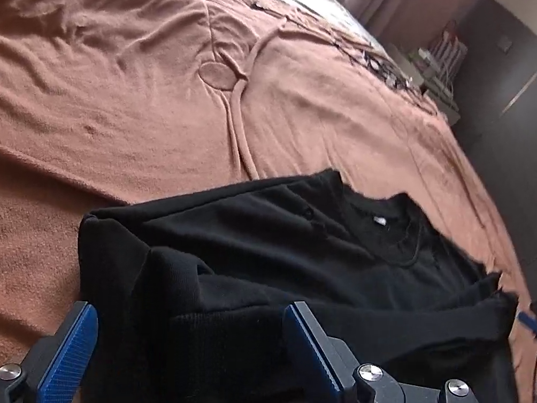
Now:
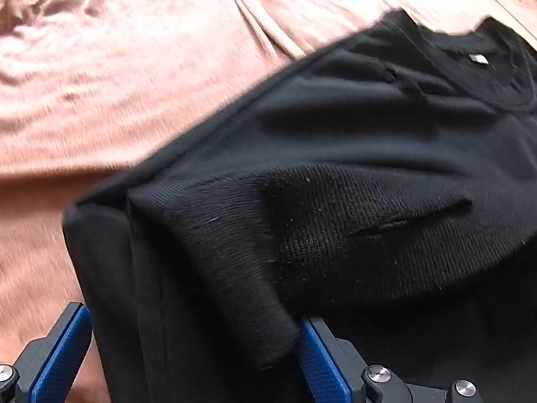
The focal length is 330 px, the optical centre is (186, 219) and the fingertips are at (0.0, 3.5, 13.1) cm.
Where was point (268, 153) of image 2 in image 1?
[217, 234]
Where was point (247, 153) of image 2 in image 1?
[204, 229]
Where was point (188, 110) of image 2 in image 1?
[172, 185]
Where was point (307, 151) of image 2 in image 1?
[240, 241]
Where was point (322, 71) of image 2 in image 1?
[266, 195]
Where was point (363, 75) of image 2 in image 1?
[291, 207]
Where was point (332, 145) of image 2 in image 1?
[256, 244]
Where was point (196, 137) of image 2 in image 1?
[177, 206]
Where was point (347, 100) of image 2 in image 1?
[275, 219]
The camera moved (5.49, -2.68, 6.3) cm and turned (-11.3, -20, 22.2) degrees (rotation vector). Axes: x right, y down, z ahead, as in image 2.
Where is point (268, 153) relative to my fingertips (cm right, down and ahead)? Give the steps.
Match in image 1: (217, 234)
Lens distortion: small
With the camera's turn undone = (217, 234) rotated by (11.3, 20, -22.2) degrees = (332, 129)
Disparity in x = 332 - 268 = 64 px
Pixels from centre = 332 - 186 = 146 px
Depth = (focal length × move right - pixels from centre × move ahead) / disparity = (330 × 5.49 - 146 × 6.3) / 64 = (1811.7 - 919.8) / 64 = 891.9 / 64 = 13.9 cm
Right of the camera ≈ 3.6 cm
Down from the camera ≈ -2.9 cm
Offset = (right, down, depth) - fingertips = (3.6, -2.9, 13.9) - (0.0, 3.5, 13.1) = (3.6, -6.4, 0.8) cm
Is that point where the fingertips would close? no
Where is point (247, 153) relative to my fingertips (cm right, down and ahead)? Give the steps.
Match in image 1: (204, 229)
Lens distortion: small
With the camera's turn undone = (204, 229) rotated by (11.3, 20, -22.2) degrees = (315, 130)
Disparity in x = 315 - 247 = 68 px
Pixels from centre = 315 - 186 = 129 px
Depth = (focal length × move right - pixels from centre × move ahead) / disparity = (330 × 5.49 - 129 × 6.3) / 68 = (1811.7 - 812.7) / 68 = 999 / 68 = 14.7 cm
Right of the camera = (x - centre x) × depth / focal length = (247 - 186) × 14.7 / 330 = 2.7 cm
Down from the camera = (y - centre y) × depth / focal length = (153 - 219) × 14.7 / 330 = -2.9 cm
Offset = (right, down, depth) - fingertips = (2.7, -2.9, 14.7) - (0.0, 3.5, 13.1) = (2.7, -6.4, 1.6) cm
Is that point where the fingertips would close? no
